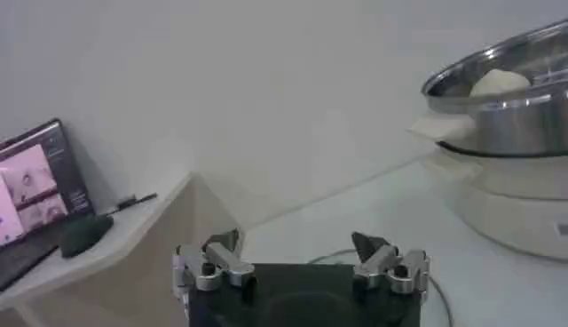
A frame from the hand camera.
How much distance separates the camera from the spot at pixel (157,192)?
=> Roughly 64.7 centimeters from the viewpoint.
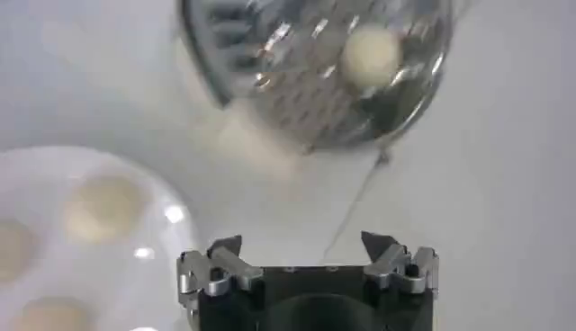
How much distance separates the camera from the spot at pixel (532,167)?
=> Roughly 76.3 centimeters from the viewpoint.
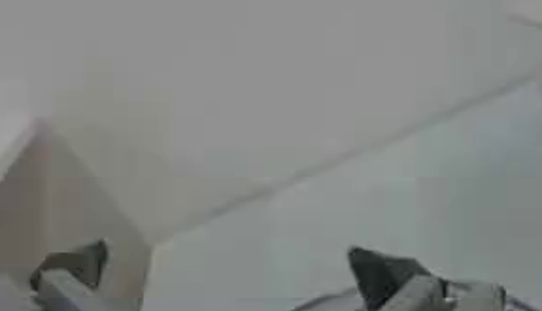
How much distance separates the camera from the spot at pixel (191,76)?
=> Roughly 69.7 centimeters from the viewpoint.
